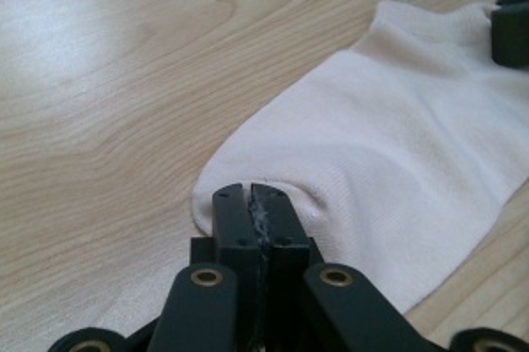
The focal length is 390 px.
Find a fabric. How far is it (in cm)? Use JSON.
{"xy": [400, 142], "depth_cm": 13.8}
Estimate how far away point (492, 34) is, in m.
0.16
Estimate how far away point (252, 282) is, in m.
0.08
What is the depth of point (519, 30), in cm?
15.0
